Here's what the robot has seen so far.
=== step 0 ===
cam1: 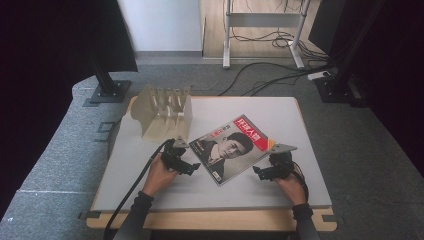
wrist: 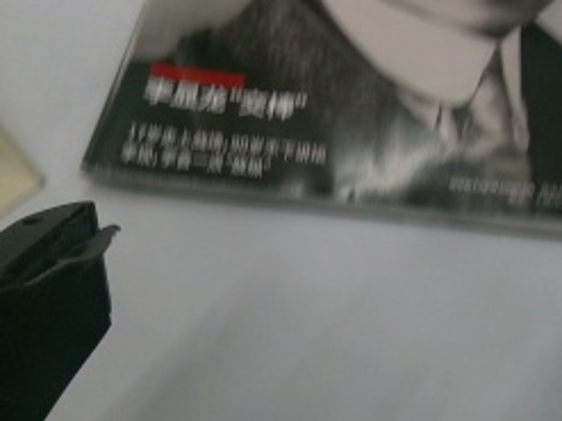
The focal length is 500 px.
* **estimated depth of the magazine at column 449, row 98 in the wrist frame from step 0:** 6.2 in.
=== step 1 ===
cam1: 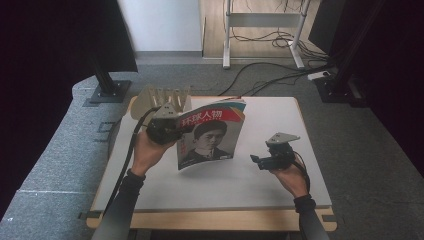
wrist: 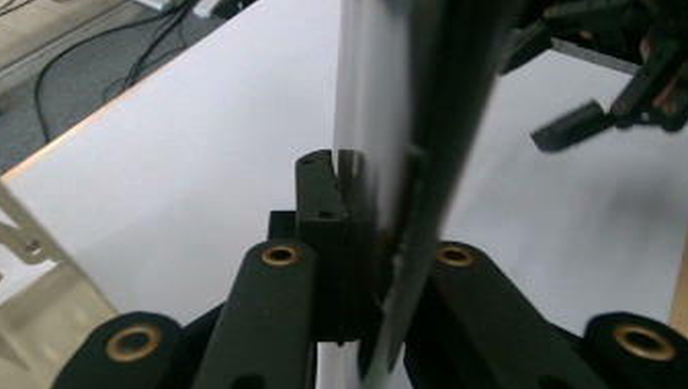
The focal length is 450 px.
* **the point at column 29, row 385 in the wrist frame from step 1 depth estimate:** 10.7 in.
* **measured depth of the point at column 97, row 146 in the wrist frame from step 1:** 16.0 in.
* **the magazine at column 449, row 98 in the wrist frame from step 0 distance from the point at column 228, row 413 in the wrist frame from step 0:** 4.6 in.
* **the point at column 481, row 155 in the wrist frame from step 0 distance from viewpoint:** 5.8 in.
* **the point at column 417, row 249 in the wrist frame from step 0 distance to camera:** 5.4 in.
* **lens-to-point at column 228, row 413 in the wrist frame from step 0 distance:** 4.8 in.
